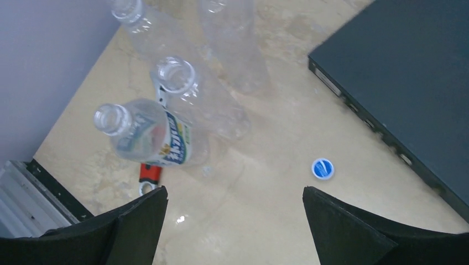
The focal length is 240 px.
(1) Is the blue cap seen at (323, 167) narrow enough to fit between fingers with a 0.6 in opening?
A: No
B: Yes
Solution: A
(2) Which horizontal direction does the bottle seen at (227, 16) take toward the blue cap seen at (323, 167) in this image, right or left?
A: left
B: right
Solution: B
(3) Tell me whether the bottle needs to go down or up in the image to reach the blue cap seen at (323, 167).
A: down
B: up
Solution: A
